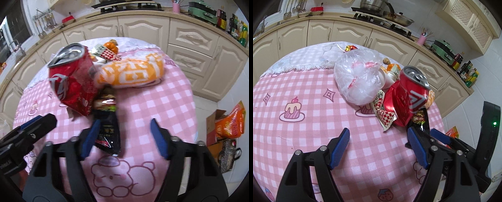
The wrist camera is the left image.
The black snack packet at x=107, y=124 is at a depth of 11.1 centimeters.
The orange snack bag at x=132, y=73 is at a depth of 13.3 centimeters.
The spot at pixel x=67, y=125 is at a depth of 13.9 centimeters.
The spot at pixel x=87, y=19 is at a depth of 64.7 centimeters.
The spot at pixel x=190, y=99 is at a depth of 13.5 centimeters.
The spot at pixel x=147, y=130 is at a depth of 11.9 centimeters.
